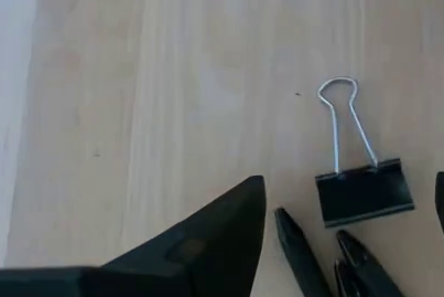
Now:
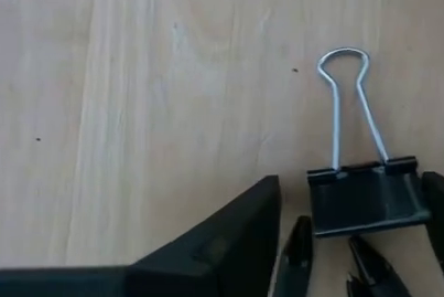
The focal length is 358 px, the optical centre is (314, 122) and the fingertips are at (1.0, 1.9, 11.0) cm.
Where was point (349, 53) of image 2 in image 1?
[342, 82]
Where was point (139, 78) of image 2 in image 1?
[176, 105]
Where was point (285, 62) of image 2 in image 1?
[290, 89]
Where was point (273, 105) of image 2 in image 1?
[282, 122]
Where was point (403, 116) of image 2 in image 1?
[387, 127]
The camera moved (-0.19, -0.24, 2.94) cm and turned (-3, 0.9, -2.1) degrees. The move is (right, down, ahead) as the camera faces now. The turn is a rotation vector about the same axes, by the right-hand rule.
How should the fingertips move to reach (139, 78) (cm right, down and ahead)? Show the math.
In image 1: (176, 105)
Lens distortion: small
Corrected for the turn = (176, 105) rotated by (3, -0.9, 2.1) degrees = (170, 81)
Parallax in x = 170 − 139 = 31 px
Pixels from centre = 170 − 314 = -144 px
Depth = (focal length × move right − pixels from centre × move ahead) ÷ parallax = (358 × (-0.19) − (-144) × 2.94) ÷ 31 = (-68.02 − (-423.36)) ÷ 31 = 355.34 ÷ 31 = 11.5 cm
Right of the camera = (x − centre x) × depth ÷ focal length = (139 − 314) × 11.5 ÷ 358 = -5.6 cm
Down from the camera = (y − centre y) × depth ÷ focal length = (78 − 122) × 11.5 ÷ 358 = -1.4 cm
Offset = (right, down, depth) − fingertips = (-5.6, -1.4, 11.5) − (1.0, 1.9, 11.0) = (-6.6, -3.3, 0.5) cm
Would the fingertips close on that exact spot? no
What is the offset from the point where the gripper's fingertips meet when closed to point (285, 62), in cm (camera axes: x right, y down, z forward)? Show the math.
In image 1: (290, 89)
Lens distortion: small
Corrected for the turn = (290, 89) rotated by (3, -0.9, 2.1) degrees = (286, 69)
Parallax in y = 69 − 62 = 7 px, too small to triangulate
Depth ≈ 11.3 cm
Right of the camera = (x − centre x) × depth ÷ focal length = (285 − 314) × 11.3 ÷ 358 = -0.9 cm
Down from the camera = (y − centre y) × depth ÷ focal length = (62 − 122) × 11.3 ÷ 358 = -1.9 cm
Offset = (right, down, depth) − fingertips = (-0.9, -1.9, 11.3) − (1.0, 1.9, 11.0) = (-1.9, -3.8, 0.3) cm
Would the fingertips close on that exact spot? no
